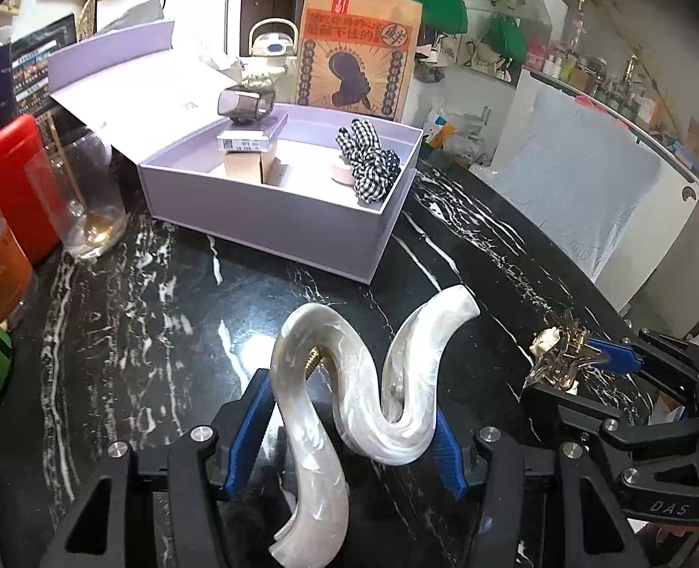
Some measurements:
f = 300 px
[request] In the actual world, the spot at [373, 532] is how far from the spot at [178, 325]? In centimeters, please.
[reply] 16.7 cm.
[request] What distance is the spot at [349, 128] from the camera at? In centimeters, please.
[reply] 34.8 cm.
[request] The spot at [436, 481] is how far from the camera? In centimeters, please.
[reply] 12.6 cm.
[request] Estimate, in the real 3D scene, the distance from the spot at [415, 279] to the spot at [349, 128]. In centimeters, please.
[reply] 23.7 cm.
[request] The spot at [415, 279] and the spot at [178, 325]: which one is nearer to the camera?
[reply] The spot at [178, 325].
[request] how far away is the spot at [373, 532] from the camera in this shot
In centimeters, please.
[reply] 10.6 cm.
